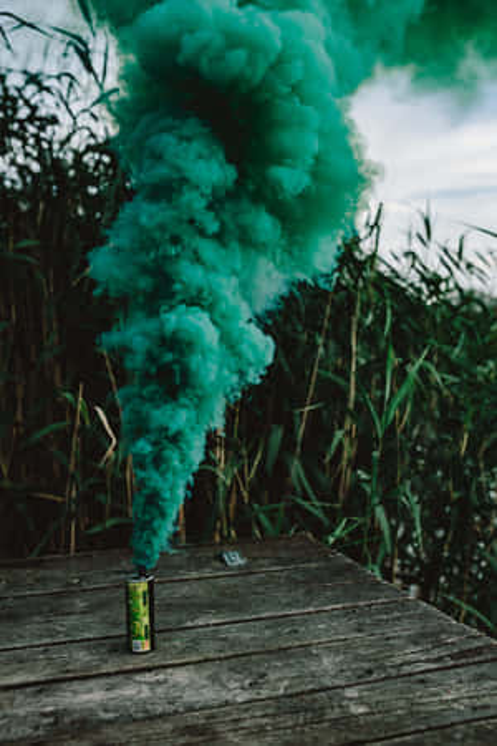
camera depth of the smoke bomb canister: 5.7 ft
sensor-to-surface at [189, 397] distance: 5.4 ft
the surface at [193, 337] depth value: 5.1 ft
